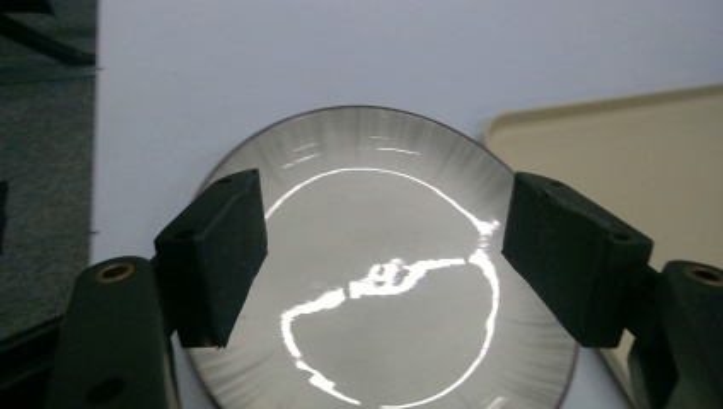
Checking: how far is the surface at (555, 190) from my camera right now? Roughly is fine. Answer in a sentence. Its depth is about 93 mm.
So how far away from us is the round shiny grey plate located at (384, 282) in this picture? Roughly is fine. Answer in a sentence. It's 187 mm away.
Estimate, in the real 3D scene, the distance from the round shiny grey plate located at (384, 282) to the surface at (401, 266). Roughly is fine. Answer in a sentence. It's about 13 mm.
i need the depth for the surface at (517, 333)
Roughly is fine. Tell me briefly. Approximately 177 mm.
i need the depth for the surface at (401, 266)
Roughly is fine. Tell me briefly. Maybe 193 mm.
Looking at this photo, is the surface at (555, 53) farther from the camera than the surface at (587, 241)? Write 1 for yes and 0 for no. 1
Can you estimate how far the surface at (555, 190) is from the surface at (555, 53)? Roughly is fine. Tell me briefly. Roughly 314 mm in a straight line.
